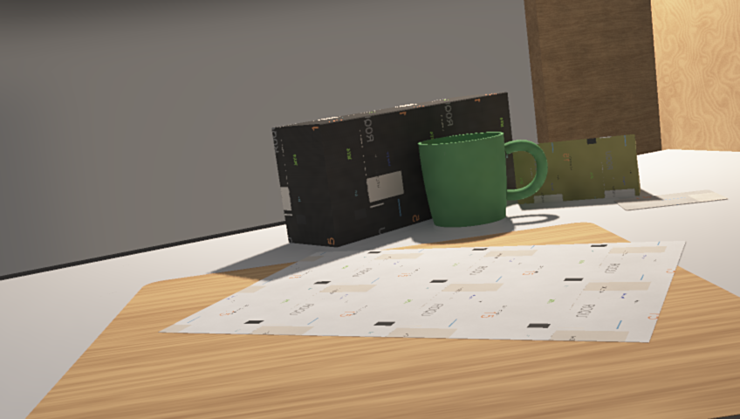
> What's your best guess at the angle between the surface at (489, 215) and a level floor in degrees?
82
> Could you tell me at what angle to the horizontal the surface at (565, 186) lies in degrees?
90
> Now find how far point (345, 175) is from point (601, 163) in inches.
9.8
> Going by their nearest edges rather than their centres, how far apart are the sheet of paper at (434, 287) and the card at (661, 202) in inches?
4.9
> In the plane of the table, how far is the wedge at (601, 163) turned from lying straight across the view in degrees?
19
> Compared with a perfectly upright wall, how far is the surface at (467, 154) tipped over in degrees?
1
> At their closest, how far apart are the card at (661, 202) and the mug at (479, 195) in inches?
2.6
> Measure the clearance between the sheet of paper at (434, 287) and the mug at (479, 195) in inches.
3.2
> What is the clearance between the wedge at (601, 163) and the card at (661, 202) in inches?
0.5
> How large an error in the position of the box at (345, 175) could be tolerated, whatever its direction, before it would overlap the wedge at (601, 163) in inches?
0.9
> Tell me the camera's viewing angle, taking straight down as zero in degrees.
81
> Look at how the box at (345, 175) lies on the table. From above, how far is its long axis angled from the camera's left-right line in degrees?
42
